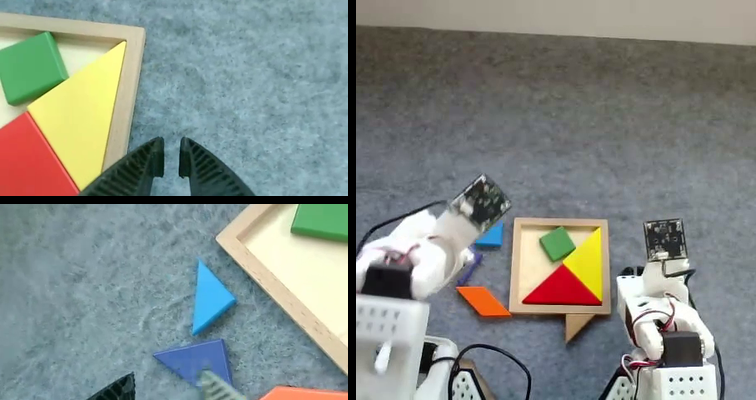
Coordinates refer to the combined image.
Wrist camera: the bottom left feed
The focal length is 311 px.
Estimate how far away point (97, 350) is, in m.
0.232
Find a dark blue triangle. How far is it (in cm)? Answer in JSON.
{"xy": [199, 359], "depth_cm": 19.4}
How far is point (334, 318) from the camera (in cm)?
17.2
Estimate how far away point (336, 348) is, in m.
0.167
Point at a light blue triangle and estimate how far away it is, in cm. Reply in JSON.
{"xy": [210, 299], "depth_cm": 19.3}
